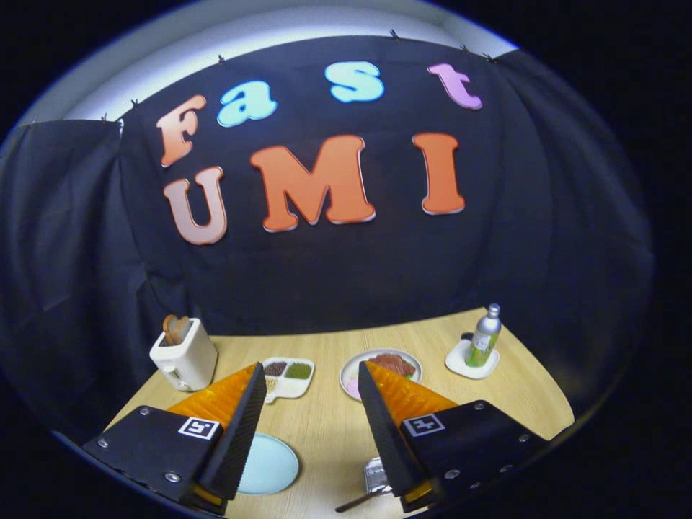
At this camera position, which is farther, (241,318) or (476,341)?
(241,318)

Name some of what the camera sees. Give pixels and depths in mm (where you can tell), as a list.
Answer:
- bottle (485,337): 433 mm
- wire cutlery holder (376,475)
- white toaster (184,355): 432 mm
- pale blue plate (270,465)
- divided dish (289,376): 528 mm
- wooden table (326,432): 350 mm

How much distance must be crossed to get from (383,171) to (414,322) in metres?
0.552

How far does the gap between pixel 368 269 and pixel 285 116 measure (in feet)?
2.035

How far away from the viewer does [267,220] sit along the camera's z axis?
2.316 feet

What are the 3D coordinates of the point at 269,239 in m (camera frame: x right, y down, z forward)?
(-0.244, -0.075, 0.727)

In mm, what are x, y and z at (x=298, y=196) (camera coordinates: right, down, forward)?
(-139, -219, 677)

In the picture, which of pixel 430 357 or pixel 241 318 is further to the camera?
pixel 241 318

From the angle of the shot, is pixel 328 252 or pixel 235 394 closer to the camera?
pixel 235 394

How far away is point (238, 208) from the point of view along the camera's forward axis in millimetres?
694

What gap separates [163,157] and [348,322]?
1.026 m

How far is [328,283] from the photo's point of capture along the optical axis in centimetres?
76.9

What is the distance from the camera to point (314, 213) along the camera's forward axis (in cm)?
69.4

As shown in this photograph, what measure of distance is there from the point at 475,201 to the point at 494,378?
593mm

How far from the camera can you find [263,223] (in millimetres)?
711

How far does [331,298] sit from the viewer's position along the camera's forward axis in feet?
2.583

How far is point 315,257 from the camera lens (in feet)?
2.435

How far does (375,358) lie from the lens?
1.814ft
